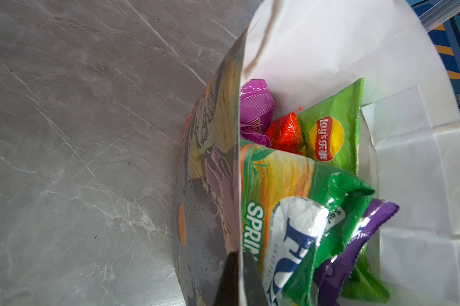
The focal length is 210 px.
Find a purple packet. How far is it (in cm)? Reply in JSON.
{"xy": [331, 275], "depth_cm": 14.5}
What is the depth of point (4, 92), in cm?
27.5
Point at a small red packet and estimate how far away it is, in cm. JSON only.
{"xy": [285, 134], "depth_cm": 21.1}
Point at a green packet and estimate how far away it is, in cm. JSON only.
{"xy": [330, 122], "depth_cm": 18.7}
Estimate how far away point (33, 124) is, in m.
0.28
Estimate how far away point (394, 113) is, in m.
0.16
